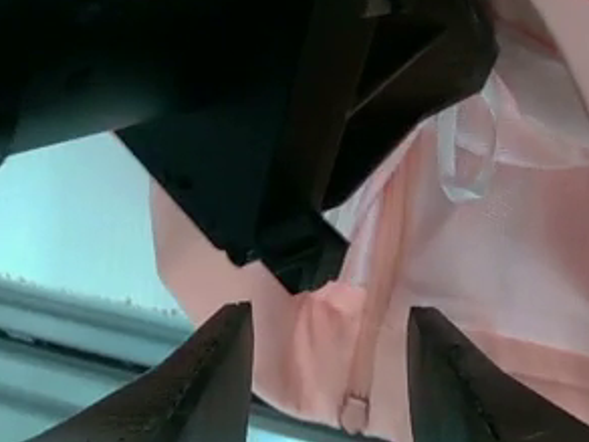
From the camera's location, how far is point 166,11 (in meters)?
0.102

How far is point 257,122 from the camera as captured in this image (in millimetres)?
119

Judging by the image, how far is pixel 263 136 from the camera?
0.391 ft

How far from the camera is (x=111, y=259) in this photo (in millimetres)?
296

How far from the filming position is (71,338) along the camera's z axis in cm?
30.5

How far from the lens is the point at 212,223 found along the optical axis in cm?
13.5

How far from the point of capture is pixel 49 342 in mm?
309

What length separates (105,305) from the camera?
299 mm

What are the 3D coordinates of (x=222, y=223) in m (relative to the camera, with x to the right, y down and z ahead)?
(-0.012, -0.001, 0.133)

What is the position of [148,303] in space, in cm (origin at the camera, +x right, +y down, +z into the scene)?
(-5.4, 2.9, 29.3)

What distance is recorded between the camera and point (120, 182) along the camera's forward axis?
0.964ft
